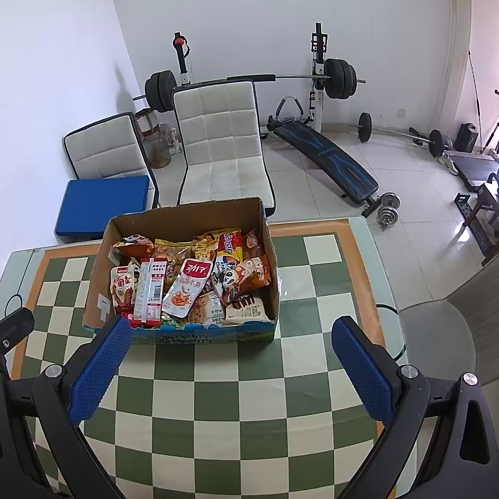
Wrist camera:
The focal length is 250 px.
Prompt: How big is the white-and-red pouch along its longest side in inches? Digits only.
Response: 4.6

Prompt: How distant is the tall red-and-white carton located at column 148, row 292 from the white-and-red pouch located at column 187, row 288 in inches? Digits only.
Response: 2.9

